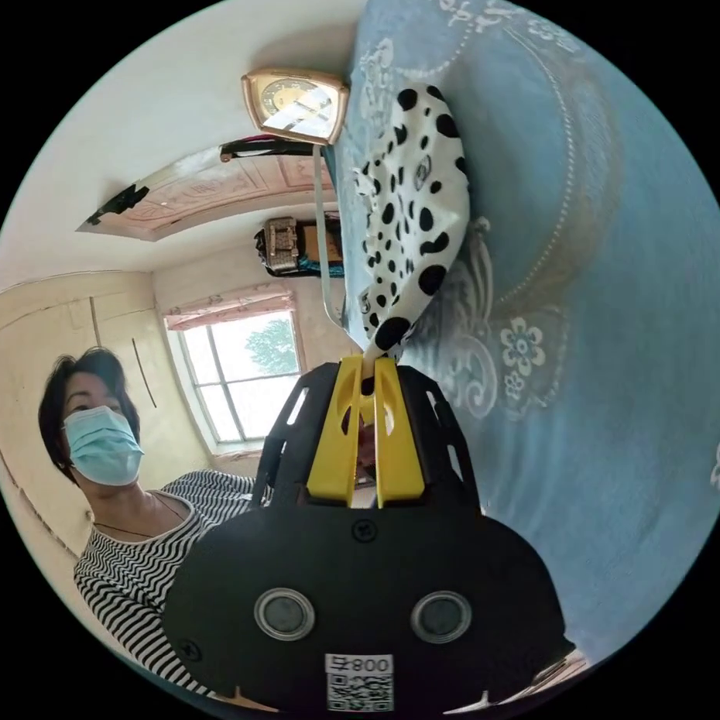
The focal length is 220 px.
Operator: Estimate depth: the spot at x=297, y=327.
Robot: 11.2 ft
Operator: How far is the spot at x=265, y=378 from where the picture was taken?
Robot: 12.6 ft
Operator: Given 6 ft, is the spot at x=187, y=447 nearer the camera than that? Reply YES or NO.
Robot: NO
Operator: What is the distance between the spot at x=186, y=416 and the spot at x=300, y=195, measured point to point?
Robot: 13.9 ft
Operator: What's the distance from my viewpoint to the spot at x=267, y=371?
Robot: 12.4 ft
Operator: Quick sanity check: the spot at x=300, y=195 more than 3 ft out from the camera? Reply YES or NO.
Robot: YES
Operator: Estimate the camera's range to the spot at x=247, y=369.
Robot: 12.2 ft
